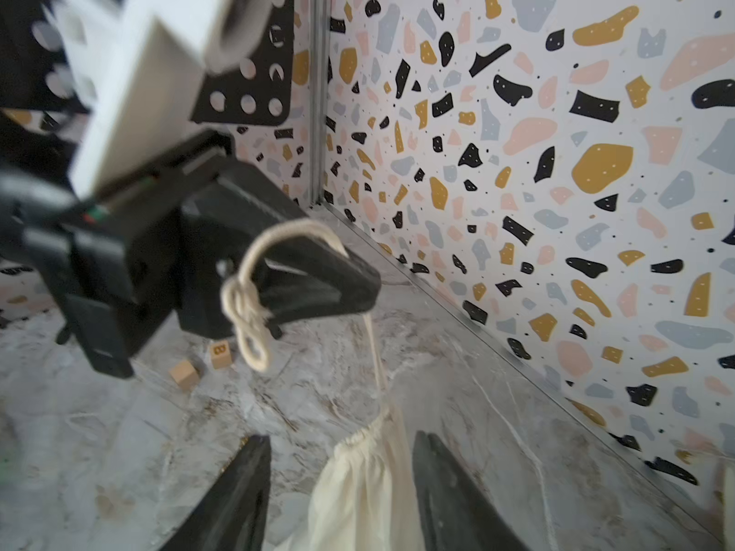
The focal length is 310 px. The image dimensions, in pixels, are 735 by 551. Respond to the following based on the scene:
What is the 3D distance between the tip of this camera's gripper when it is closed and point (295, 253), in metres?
0.066

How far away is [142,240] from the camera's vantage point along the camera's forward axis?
8.6cm

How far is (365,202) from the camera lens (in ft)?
2.536

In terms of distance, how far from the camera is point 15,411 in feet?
1.326

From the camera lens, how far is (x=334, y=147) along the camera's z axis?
778 mm

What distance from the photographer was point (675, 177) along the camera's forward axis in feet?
1.257

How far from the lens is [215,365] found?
488 millimetres

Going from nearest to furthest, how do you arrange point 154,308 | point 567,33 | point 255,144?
1. point 154,308
2. point 567,33
3. point 255,144

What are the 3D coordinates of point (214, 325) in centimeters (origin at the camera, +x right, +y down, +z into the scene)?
(-6.6, 2.0, 12.8)

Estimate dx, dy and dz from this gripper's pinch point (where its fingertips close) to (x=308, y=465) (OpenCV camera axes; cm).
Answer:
(-7.7, 19.6, 32.9)

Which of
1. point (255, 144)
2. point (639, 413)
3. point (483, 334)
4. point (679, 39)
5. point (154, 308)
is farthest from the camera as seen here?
point (255, 144)

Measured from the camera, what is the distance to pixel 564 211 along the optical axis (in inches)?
18.76

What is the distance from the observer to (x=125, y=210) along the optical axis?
9.0 cm

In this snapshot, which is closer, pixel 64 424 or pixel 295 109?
pixel 64 424

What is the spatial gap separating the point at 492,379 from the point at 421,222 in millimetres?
316

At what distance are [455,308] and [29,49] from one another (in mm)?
723

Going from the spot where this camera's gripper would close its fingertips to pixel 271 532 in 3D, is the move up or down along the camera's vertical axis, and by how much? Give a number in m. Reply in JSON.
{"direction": "down", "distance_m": 0.242}

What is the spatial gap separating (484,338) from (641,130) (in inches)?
14.97

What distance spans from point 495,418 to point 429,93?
52.3cm

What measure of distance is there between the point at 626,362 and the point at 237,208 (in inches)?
23.42

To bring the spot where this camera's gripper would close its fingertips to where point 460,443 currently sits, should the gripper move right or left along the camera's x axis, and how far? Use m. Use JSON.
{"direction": "right", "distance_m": 0.146}

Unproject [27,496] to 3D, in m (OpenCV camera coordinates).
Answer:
(-0.419, 0.253, 0.349)

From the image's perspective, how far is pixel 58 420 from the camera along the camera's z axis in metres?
0.407

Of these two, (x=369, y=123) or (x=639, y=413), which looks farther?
(x=369, y=123)

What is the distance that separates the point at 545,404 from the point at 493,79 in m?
0.495

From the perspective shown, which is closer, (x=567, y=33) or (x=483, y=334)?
(x=567, y=33)

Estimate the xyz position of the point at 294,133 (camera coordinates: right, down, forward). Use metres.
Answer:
(-0.184, -0.331, 0.755)
